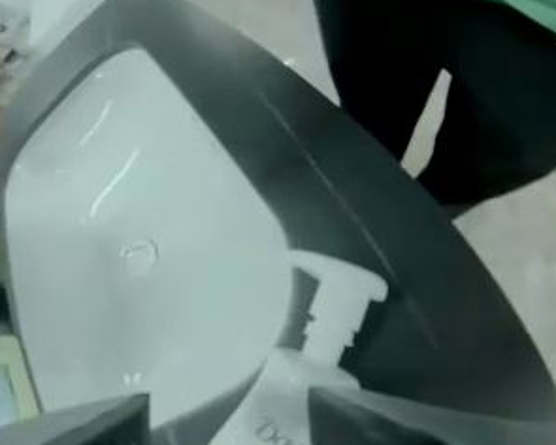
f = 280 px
Report the depth value at the point at (76,398). -> About 19.5 centimeters.
For this image, determine the depth of the point at (206,362). -> About 18.9 centimeters.
How far does the camera sit from the point at (370,225)? -> About 18.6 centimeters.
If you measured from the camera, would the point at (425,296) or the point at (63,342) be closer? -> The point at (425,296).
What's the camera depth reading for the point at (479,351)? -> About 15.1 centimeters.
